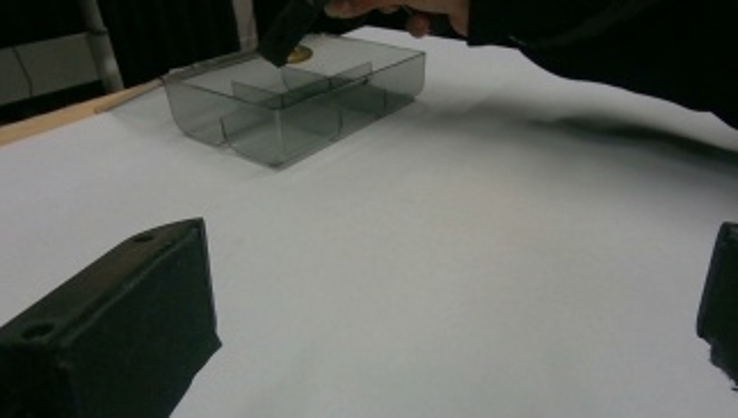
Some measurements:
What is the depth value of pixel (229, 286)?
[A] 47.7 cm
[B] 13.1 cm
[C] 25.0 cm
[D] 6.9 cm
C
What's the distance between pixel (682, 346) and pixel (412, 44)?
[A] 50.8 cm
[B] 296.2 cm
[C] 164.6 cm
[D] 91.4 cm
A
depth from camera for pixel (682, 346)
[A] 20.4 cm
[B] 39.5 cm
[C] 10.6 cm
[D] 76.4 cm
A
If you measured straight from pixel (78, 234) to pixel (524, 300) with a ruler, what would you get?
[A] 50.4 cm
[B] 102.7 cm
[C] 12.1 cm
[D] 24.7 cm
D
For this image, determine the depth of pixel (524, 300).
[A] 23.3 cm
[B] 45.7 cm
A
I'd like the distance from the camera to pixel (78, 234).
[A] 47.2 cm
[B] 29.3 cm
B
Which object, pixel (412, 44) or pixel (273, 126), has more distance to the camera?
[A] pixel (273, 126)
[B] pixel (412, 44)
B
